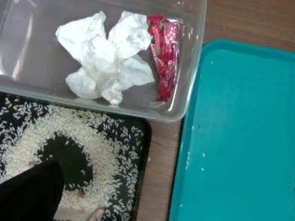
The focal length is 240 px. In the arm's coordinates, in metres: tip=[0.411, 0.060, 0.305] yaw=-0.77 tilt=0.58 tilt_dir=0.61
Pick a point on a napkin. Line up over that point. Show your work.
Napkin: at (109, 55)
Spot straight below the gripper: (155, 128)
Gap right in the image: about -0.072 m
Gap up in the image: about 0.107 m
Image right, in the arm's axes = (cos(yaw), sin(yaw)) = (cos(-0.77), sin(-0.77)) = (0.718, -0.696)
Image up, in the arm's axes = (-sin(yaw), cos(yaw)) = (0.696, 0.718)
Move = gap right * image right + gap up * image up = -0.072 * (0.718, -0.696) + 0.107 * (0.696, 0.718) = (0.023, 0.127) m
Target = tip + move = (0.411, 0.060) + (0.023, 0.127) = (0.434, 0.187) m
Length of the move = sqrt(0.023^2 + 0.127^2) = 0.129 m
Lined up to begin with (within 0.02 m)? 0.129 >= 0.02, so no
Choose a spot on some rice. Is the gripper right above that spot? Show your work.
Rice: at (22, 146)
Spot straight below the gripper: (155, 128)
Gap right in the image: about -0.202 m
Gap up in the image: about -0.029 m
Image right, in the arm's axes = (cos(yaw), sin(yaw)) = (cos(-0.77), sin(-0.77)) = (0.718, -0.696)
Image up, in the arm's axes = (-sin(yaw), cos(yaw)) = (0.696, 0.718)
Move = gap right * image right + gap up * image up = -0.202 * (0.718, -0.696) + (-0.029) * (0.696, 0.718) = (-0.165, 0.120) m
Target = tip + move = (0.411, 0.060) + (-0.165, 0.120) = (0.246, 0.180) m
Length of the move = sqrt((-0.165)^2 + 0.120^2) = 0.204 m
Lined up (within 0.02 m)? 0.204 >= 0.02, so no
